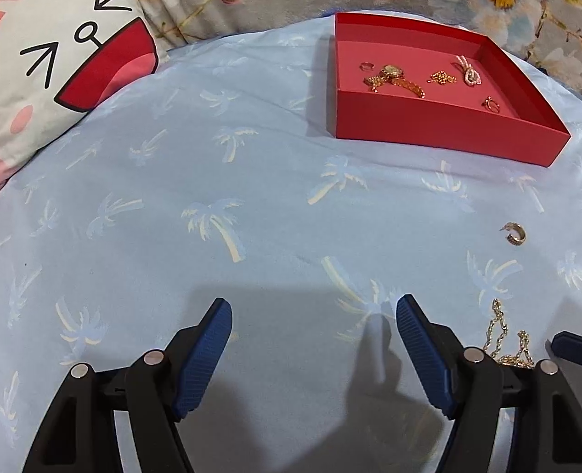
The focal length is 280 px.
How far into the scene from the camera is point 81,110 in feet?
0.936

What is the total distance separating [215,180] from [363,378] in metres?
0.159

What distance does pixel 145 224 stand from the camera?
173 mm

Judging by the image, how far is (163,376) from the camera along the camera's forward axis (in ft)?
0.230

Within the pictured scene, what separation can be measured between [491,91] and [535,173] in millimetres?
148

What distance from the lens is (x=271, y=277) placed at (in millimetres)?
147

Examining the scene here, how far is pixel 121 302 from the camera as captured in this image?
5.44 inches

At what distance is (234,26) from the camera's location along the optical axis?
1.264 ft

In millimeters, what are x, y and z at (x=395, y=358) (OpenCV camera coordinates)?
(47, 57, 116)

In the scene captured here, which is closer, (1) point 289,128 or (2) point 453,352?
(2) point 453,352

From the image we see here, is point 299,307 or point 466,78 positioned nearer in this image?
point 299,307

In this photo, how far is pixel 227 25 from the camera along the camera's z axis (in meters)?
0.383

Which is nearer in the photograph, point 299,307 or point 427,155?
point 299,307

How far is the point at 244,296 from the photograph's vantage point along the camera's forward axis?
0.462 ft

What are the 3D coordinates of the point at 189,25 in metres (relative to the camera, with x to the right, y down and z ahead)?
(-0.192, -0.375, 0.382)

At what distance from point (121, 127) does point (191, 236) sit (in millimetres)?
209

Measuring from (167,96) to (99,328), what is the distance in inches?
10.69
